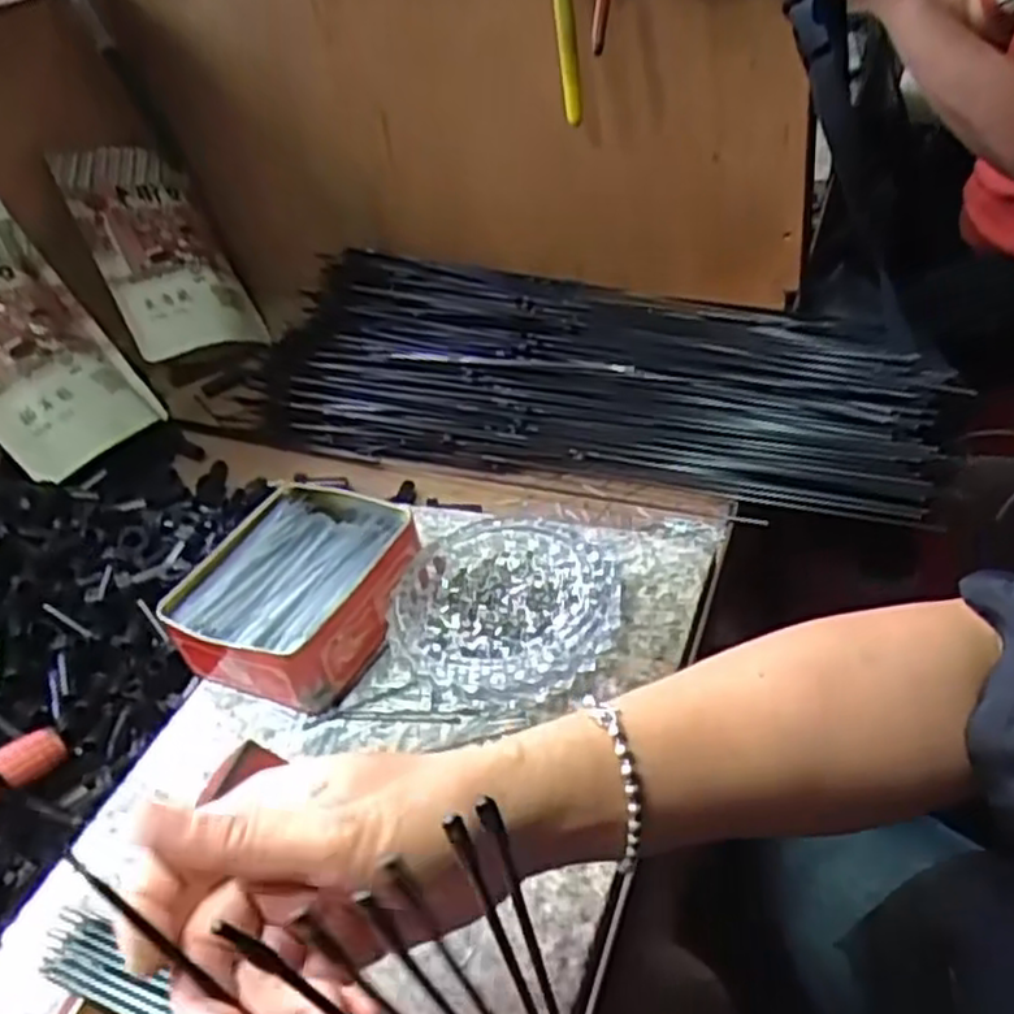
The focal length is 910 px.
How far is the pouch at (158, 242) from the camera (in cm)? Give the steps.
Edge pixels: (47, 155), (269, 340)
True size ≈ 25.5 cm
Size in the image = √((269 − 47)² + (340 − 155)²) = 289 px
Depth = focal length × true size ÷ size in the image = 910 × 25.5 ÷ 289 = 80.3 cm
